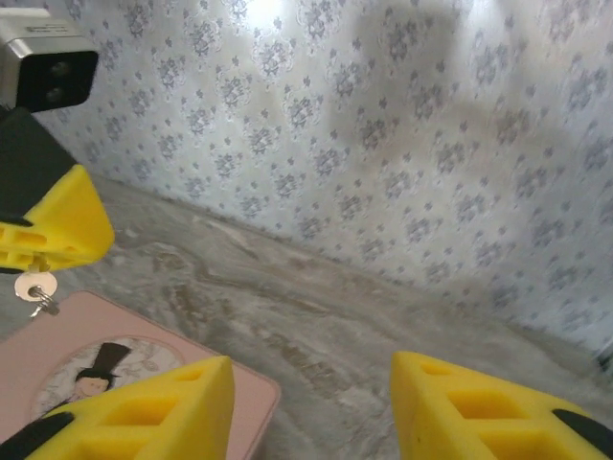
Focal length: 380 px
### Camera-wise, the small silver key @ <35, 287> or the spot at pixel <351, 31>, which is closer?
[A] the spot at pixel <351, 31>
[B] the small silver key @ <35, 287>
[B] the small silver key @ <35, 287>

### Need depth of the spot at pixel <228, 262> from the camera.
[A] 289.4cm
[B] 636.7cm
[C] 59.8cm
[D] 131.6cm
[C] 59.8cm

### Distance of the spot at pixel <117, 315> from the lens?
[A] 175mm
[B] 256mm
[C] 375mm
[C] 375mm

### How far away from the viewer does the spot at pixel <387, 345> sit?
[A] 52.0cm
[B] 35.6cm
[A] 52.0cm

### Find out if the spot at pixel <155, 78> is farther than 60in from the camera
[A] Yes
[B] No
[B] No

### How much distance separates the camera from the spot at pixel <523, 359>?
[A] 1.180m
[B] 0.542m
[B] 0.542m

